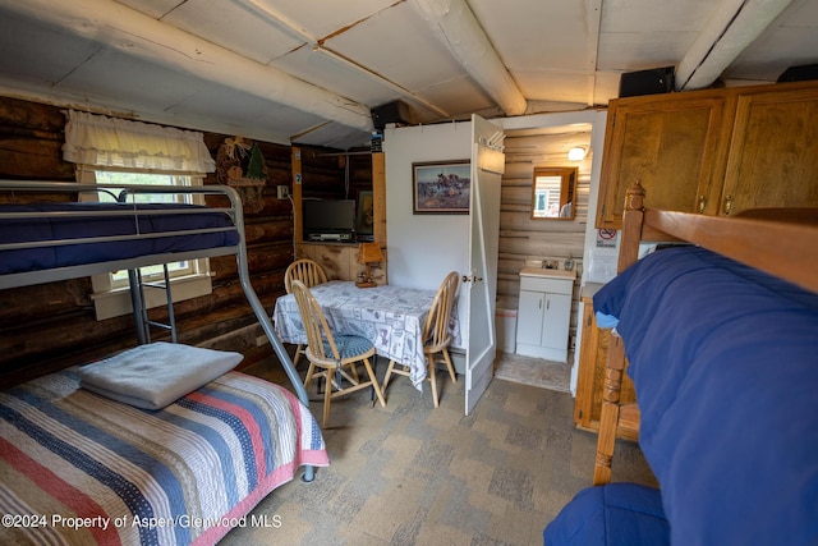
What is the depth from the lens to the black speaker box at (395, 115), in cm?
326.4
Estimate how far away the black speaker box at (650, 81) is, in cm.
212.9
